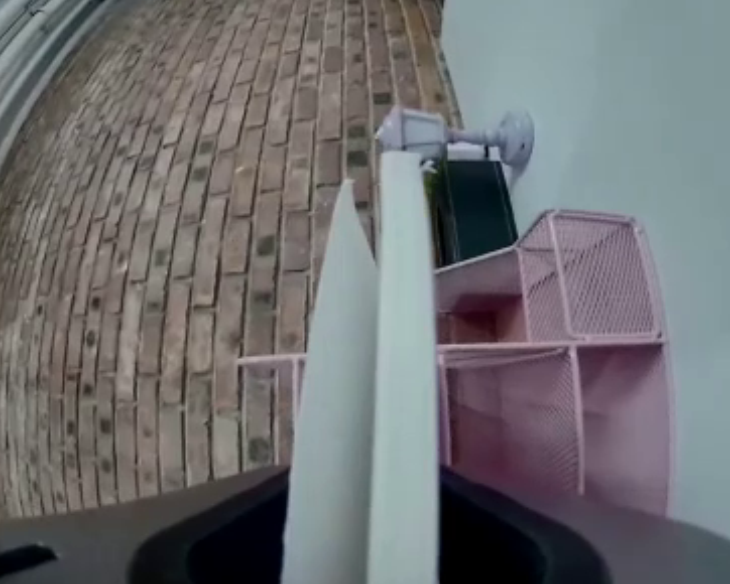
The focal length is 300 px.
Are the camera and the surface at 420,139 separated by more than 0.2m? Yes
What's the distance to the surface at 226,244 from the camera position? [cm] 55.7
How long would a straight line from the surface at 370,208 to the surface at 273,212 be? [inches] 7.4
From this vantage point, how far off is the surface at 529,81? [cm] 31.7
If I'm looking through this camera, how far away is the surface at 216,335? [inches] 20.0
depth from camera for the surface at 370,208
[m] 0.556
